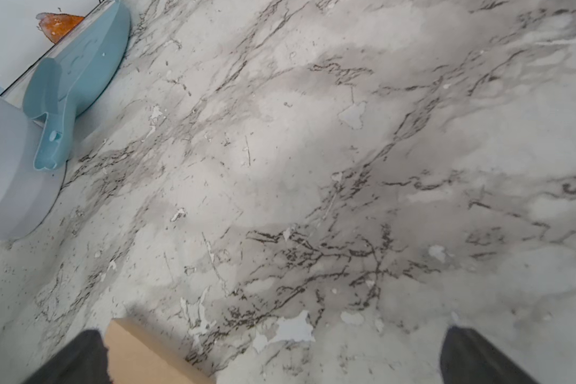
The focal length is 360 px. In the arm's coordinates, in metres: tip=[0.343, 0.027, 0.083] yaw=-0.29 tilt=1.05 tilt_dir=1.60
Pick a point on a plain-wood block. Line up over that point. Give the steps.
Plain-wood block: at (159, 377)
Going straight down, the gripper lands at: (356, 358)
Gap right in the image ~ -0.100 m
Gap up in the image ~ -0.008 m
Image right, in the arm's axes = (cos(yaw), sin(yaw)) = (cos(-0.29), sin(-0.29)) = (0.958, -0.286)
Image up, in the arm's axes = (-sin(yaw), cos(yaw)) = (0.286, 0.958)
Move = gap right * image right + gap up * image up = -0.100 * (0.958, -0.286) + (-0.008) * (0.286, 0.958) = (-0.098, 0.021) m
New position = tip + move = (0.343, 0.027) + (-0.098, 0.021) = (0.245, 0.048) m
Distance to move = sqrt((-0.098)**2 + 0.021**2) = 0.100 m
Lined up already (within 0.02 m)? 0.100 >= 0.02, so no
